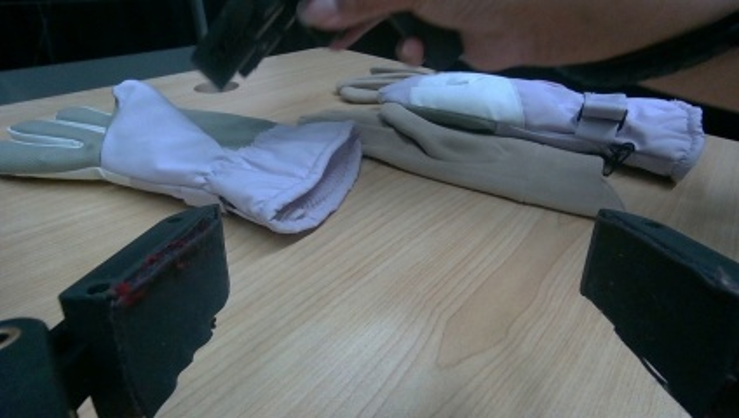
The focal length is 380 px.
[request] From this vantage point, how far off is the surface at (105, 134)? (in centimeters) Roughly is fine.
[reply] 24 centimetres
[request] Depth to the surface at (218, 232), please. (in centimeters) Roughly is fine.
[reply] 8 centimetres
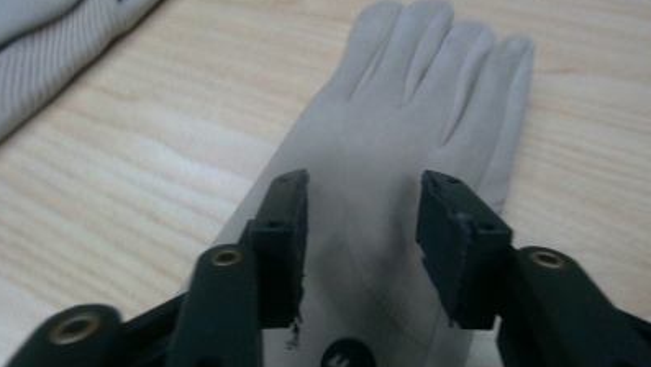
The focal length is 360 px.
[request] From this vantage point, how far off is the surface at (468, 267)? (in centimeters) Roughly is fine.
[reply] 7 centimetres
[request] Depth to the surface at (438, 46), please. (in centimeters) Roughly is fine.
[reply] 17 centimetres
